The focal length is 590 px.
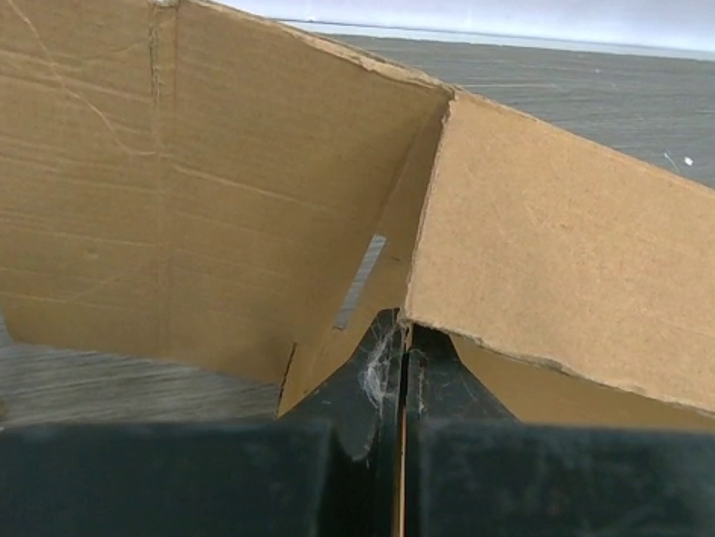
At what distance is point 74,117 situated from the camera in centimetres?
14.7

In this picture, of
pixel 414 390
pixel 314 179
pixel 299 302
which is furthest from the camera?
pixel 299 302

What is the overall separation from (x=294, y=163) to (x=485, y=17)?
0.340 meters

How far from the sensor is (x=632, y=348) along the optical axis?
106 mm

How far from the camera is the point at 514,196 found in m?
0.117

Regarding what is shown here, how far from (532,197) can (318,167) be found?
0.059 metres

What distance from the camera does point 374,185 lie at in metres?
0.157

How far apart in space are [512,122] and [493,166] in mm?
15

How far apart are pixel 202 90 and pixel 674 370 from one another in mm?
115

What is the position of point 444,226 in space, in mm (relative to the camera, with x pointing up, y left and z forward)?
(8, -16, 109)

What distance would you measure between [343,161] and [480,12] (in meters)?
0.335

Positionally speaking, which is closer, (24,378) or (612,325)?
(612,325)

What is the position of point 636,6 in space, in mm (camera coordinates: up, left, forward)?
(209, -223, 450)

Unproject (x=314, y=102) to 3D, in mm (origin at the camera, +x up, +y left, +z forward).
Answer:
(38, 10, 136)

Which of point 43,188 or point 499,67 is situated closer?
point 43,188

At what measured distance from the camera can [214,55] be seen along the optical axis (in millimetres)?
128

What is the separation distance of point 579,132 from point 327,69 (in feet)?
1.051

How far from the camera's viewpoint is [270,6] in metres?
0.390

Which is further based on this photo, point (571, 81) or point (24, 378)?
point (571, 81)

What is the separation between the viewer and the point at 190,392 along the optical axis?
10.37 inches

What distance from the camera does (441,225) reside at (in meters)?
0.109

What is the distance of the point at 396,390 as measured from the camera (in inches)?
3.89

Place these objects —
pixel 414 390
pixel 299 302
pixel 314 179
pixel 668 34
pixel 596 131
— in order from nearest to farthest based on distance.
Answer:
pixel 414 390
pixel 314 179
pixel 299 302
pixel 596 131
pixel 668 34
